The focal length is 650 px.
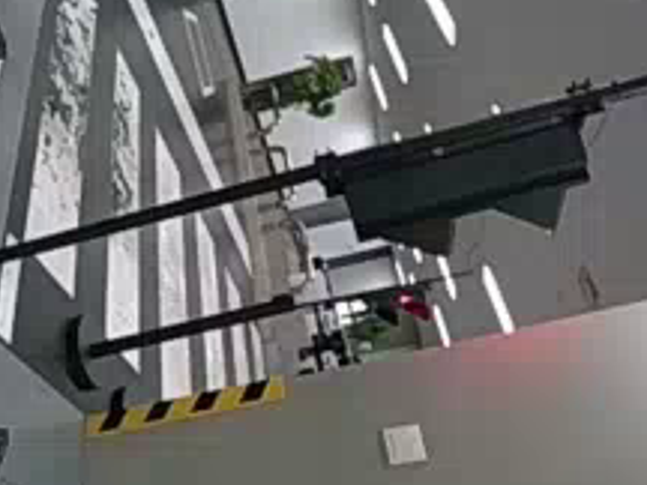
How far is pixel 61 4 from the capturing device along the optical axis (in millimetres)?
3324

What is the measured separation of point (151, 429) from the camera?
238.7 cm

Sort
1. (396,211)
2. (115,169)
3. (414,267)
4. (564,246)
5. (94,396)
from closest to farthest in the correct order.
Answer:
(396,211) → (94,396) → (115,169) → (564,246) → (414,267)

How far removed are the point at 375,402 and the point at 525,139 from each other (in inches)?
39.86

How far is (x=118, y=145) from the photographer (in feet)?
12.149

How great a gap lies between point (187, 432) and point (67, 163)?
136.8cm

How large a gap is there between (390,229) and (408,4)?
5.113 meters

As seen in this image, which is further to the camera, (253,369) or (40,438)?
(253,369)

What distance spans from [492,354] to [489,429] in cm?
27.5

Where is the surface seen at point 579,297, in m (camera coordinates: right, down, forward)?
(1.803, 0.397, 4.902)

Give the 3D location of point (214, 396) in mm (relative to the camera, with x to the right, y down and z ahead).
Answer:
(-419, 583, 2428)

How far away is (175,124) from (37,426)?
377.8 cm

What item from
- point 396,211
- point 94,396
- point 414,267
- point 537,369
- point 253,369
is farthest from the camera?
point 414,267

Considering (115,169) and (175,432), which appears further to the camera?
(115,169)

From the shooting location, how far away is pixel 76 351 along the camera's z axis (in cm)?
248.4

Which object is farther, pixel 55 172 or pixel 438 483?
pixel 55 172

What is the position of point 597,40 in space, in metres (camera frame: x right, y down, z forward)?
(1.444, -1.083, 3.661)

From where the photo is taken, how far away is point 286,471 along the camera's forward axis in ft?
7.281

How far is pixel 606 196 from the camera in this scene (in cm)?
406.4

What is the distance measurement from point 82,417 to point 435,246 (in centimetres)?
146.0

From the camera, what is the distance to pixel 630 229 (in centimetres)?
383.5

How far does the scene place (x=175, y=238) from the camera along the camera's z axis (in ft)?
14.968

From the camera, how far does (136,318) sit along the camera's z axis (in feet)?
10.884
